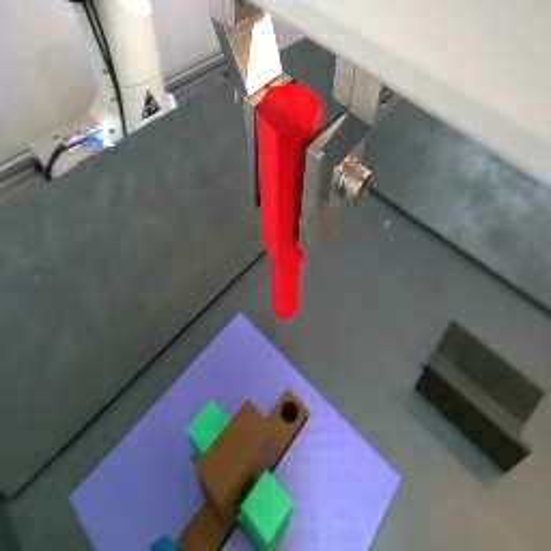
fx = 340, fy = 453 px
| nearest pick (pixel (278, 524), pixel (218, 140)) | Pixel (278, 524) |
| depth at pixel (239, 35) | 11.5 cm |
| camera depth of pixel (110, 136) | 58.0 cm |
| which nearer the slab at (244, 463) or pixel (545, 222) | The slab at (244, 463) |
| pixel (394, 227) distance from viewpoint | 60.3 cm |
